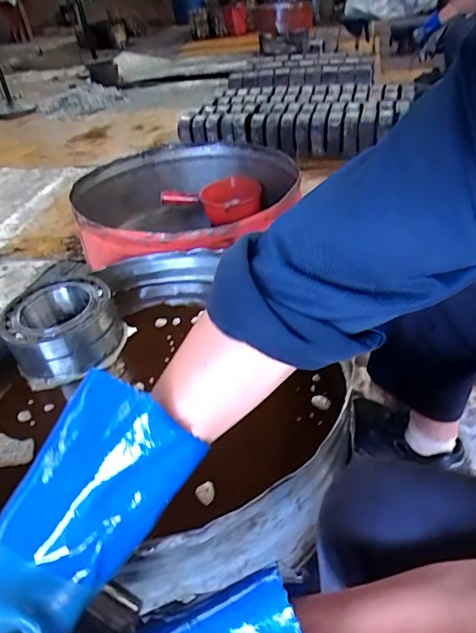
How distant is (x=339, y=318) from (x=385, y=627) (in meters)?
0.18

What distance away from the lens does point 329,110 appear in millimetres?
1796

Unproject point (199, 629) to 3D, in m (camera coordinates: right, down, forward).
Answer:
(-0.021, 0.173, 0.245)

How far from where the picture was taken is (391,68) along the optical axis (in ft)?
7.70

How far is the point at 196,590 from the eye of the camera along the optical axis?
478 mm

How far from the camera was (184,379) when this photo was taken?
0.32 m

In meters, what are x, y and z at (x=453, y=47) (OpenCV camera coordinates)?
(0.883, -1.105, 1.864)

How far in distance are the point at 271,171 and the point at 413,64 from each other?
4.680ft

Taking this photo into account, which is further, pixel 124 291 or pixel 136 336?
pixel 124 291

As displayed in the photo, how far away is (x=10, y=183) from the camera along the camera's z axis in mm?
2065

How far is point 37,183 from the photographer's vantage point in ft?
6.79

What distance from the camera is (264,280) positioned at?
309 mm

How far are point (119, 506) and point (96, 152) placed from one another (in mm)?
2181

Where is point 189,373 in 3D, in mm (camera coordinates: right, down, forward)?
(-34, 40, 316)

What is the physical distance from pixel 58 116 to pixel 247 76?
3.810 feet

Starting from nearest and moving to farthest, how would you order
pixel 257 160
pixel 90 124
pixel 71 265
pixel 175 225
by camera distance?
pixel 257 160 → pixel 175 225 → pixel 71 265 → pixel 90 124

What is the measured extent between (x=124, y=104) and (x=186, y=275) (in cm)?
191.9

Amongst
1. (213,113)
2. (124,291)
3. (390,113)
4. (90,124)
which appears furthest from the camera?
(90,124)

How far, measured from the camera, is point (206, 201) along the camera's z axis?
121.5 cm

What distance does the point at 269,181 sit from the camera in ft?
3.94

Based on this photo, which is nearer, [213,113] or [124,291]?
[124,291]

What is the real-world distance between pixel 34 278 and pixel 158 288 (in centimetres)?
81.3

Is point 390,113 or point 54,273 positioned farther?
point 390,113
